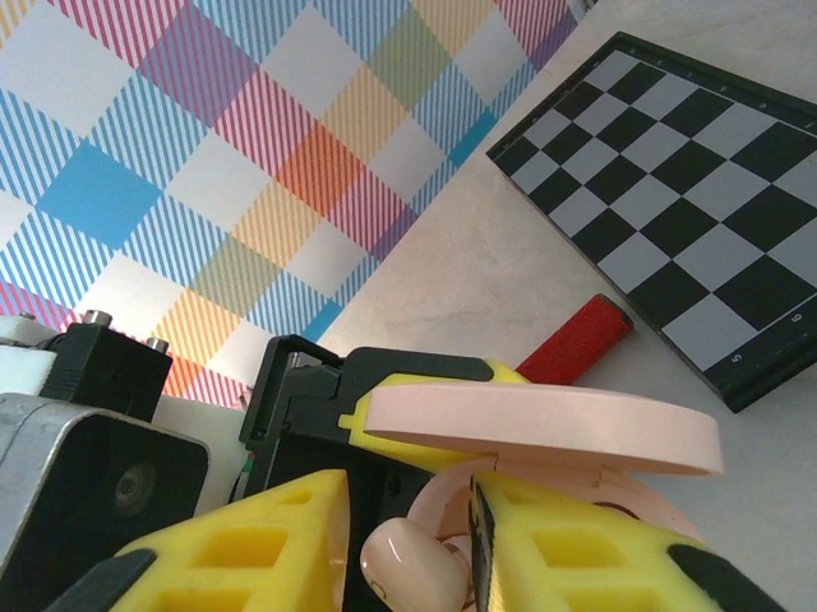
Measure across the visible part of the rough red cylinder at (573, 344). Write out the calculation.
Real span ≈ 3.8 cm
Endpoints: (559, 329), (593, 365)
Span in the image = sqrt((593 - 559)^2 + (365 - 329)^2) = 50 px
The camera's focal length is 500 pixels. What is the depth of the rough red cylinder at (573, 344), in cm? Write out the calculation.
Distance = focal length * real span / span in the image = 500 * 3.8 / 50 = 38.0 cm
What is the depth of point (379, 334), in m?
0.597
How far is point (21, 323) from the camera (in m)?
0.108
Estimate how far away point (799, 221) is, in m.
0.319
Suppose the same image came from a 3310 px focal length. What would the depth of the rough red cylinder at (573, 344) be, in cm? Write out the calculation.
Distance = focal length * real span / span in the image = 3310 * 3.8 / 50 = 251.6 cm
